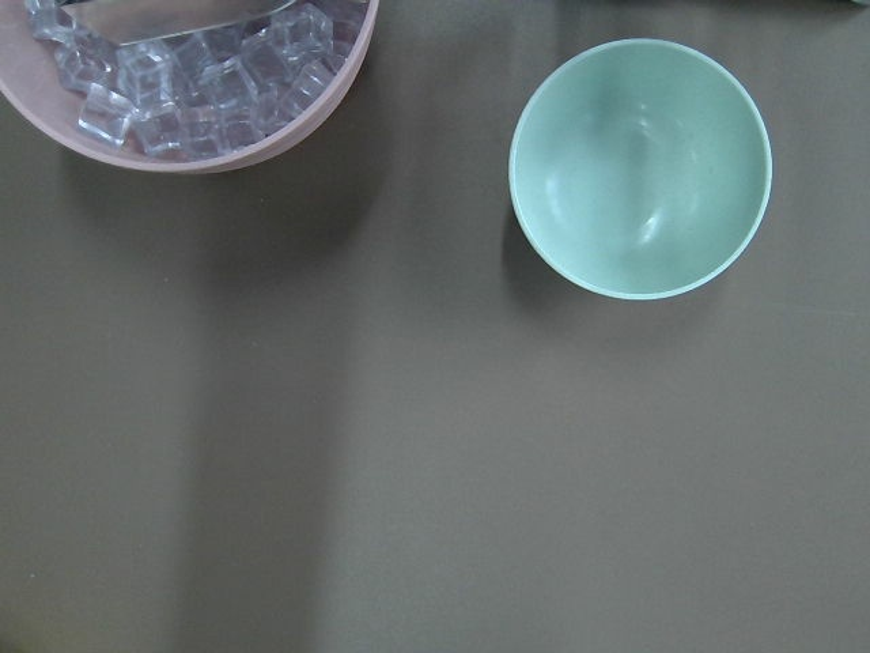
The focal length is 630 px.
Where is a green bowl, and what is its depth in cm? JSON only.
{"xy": [642, 162], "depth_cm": 37.8}
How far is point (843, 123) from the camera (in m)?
0.384
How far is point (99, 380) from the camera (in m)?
0.387
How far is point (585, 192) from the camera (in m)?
0.379
